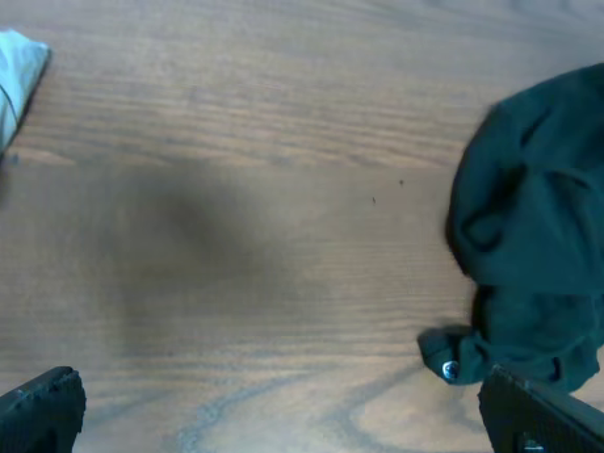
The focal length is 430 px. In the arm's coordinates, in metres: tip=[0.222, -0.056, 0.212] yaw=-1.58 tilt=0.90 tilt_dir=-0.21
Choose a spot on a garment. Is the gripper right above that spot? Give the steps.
Garment: at (574, 218)
Where the gripper would land: (200, 412)
Offset right in the picture ≈ 0.315 m
Offset up in the picture ≈ 0.166 m
Picture right, in the arm's axes = (cos(yaw), sin(yaw)) = (cos(-1.58), sin(-1.58)) = (-0.009, -1.000)
Picture up, in the arm's axes = (-sin(yaw), cos(yaw)) = (1.000, -0.009)
Move = offset right × picture right + offset up × picture up = 0.315 × (-0.009, -1.000) + 0.166 × (1.000, -0.009) = (0.163, -0.316) m
Goal = tip + move = (0.222, -0.056) + (0.163, -0.316) = (0.385, -0.372) m
Distance to move = √(0.163² + (-0.316)²) = 0.356 m
Lined up (within 0.02 m)? 0.356 ≥ 0.02, so no
